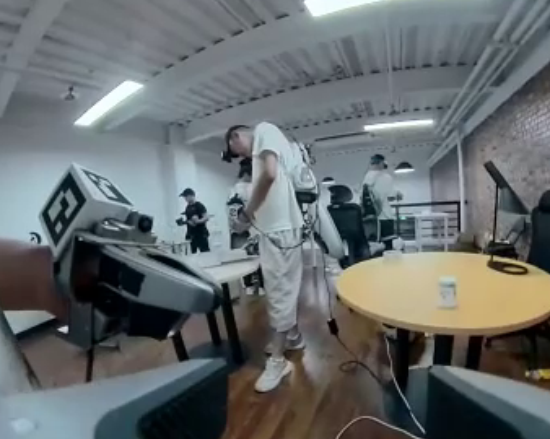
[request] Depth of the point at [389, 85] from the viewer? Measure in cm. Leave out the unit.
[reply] 272.9
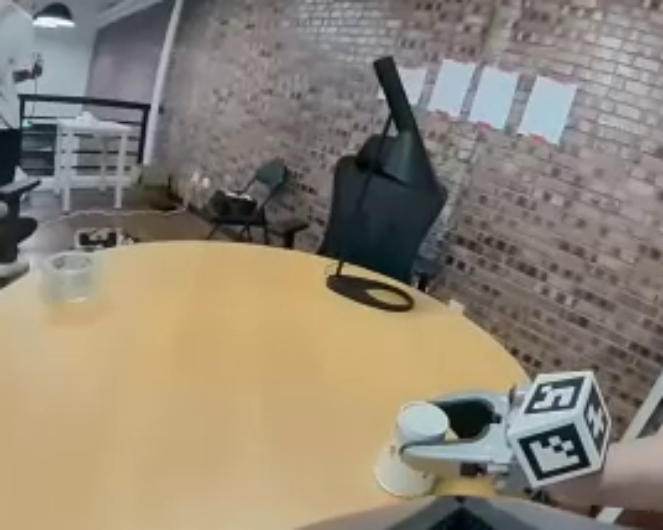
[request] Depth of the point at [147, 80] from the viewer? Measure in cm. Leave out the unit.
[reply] 427.6
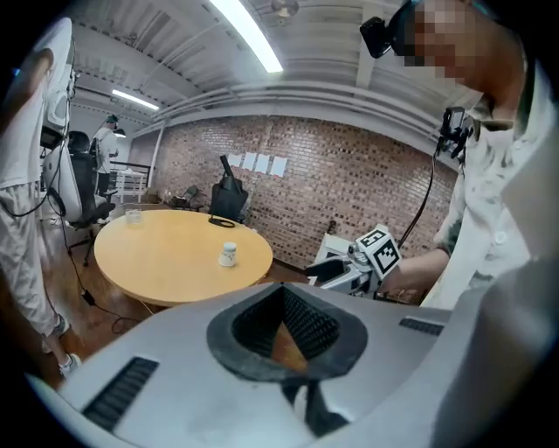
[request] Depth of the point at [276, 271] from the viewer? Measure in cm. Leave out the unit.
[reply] 185.6
